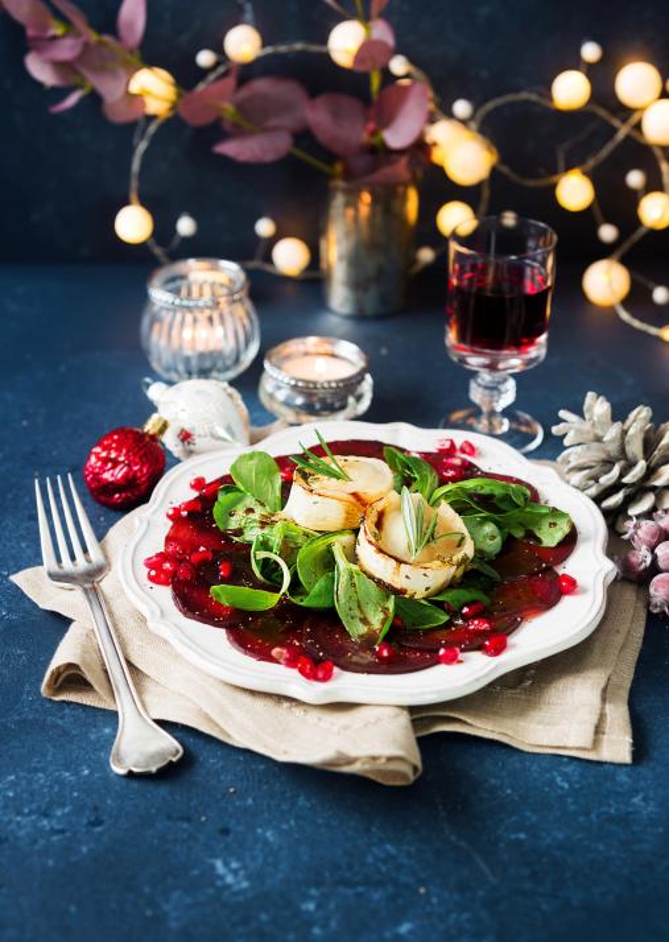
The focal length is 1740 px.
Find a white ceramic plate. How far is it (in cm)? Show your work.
Location: (351, 684)
Edge pixels: (122, 581), (612, 577)
Size in pixels = sqrt((612 - 122)^2 + (581 - 577)^2) = 490 px
Actual size: about 25.0 cm
Distance from the camera = focal length * actual size / size in pixels = 1740 * 25.0 / 490 = 88.8 cm
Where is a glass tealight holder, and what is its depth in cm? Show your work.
Location: (199, 321)
Edge pixels: (195, 259), (203, 377)
Size in pixels = sqrt((203 - 195)^2 + (377 - 259)^2) = 118 px
Actual size: about 8.1 cm
Distance from the camera = focal length * actual size / size in pixels = 1740 * 8.1 / 118 = 119.4 cm
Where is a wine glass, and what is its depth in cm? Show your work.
Location: (500, 318)
Edge pixels: (498, 437), (503, 213)
Size in pixels = sqrt((503 - 498)^2 + (437 - 213)^2) = 224 px
Actual size: about 14.1 cm
Distance from the camera = focal length * actual size / size in pixels = 1740 * 14.1 / 224 = 109.5 cm
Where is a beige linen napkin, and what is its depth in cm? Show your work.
Location: (355, 735)
Edge pixels: (49, 666), (624, 714)
Size in pixels = sqrt((624 - 49)^2 + (714 - 666)^2) = 577 px
Actual size: about 28.9 cm
Distance from the camera = focal length * actual size / size in pixels = 1740 * 28.9 / 577 = 87.2 cm
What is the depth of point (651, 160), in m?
1.31
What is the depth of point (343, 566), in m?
0.88
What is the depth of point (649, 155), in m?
1.30
